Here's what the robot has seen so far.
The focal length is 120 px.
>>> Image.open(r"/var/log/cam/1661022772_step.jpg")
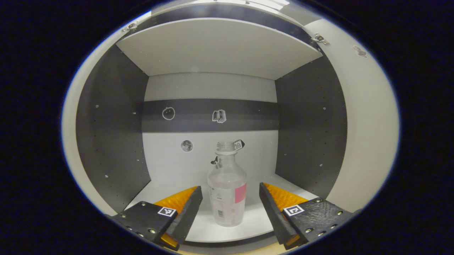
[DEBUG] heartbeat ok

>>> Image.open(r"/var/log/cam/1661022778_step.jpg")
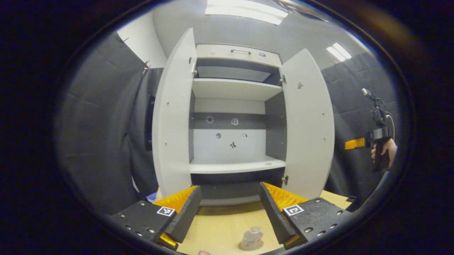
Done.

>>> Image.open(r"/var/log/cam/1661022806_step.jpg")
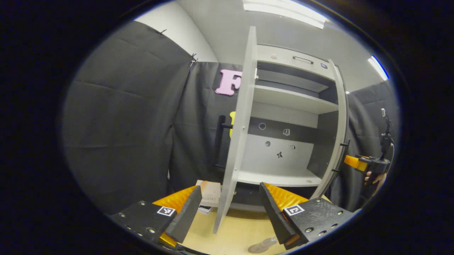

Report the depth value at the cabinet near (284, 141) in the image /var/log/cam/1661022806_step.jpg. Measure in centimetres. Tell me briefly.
Close to 64.8 cm.
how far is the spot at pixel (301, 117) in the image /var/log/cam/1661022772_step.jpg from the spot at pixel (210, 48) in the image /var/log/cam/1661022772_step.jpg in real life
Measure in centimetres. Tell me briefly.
Straight line: 34.4 cm.
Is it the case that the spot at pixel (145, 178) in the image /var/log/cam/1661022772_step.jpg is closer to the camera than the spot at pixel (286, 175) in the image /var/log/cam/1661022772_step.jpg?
Yes.
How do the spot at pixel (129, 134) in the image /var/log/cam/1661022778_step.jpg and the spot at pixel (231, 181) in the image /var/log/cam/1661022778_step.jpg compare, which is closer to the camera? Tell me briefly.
The spot at pixel (231, 181) in the image /var/log/cam/1661022778_step.jpg.
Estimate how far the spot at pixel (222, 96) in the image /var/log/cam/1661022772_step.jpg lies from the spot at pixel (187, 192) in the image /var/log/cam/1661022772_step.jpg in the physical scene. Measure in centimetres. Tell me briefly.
I get 33.7 cm.
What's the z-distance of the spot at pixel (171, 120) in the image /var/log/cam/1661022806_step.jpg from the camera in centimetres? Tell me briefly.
Close to 95.2 cm.
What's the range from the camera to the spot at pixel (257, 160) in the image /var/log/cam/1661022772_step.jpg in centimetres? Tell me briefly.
41.1 cm.
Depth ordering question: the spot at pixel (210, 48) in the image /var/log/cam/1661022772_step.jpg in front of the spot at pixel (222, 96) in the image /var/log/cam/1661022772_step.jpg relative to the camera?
Yes.
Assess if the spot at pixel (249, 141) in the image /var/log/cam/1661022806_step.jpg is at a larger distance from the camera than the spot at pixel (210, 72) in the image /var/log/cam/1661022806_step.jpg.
No.
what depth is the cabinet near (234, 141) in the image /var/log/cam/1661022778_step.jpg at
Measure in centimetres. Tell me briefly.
Maybe 73.6 cm.
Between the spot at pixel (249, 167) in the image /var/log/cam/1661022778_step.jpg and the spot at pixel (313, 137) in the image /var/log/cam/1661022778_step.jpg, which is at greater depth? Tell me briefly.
Probably the spot at pixel (249, 167) in the image /var/log/cam/1661022778_step.jpg.
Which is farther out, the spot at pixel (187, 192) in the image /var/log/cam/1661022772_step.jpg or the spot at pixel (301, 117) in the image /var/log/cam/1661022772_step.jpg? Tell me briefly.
The spot at pixel (301, 117) in the image /var/log/cam/1661022772_step.jpg, it's more distant.
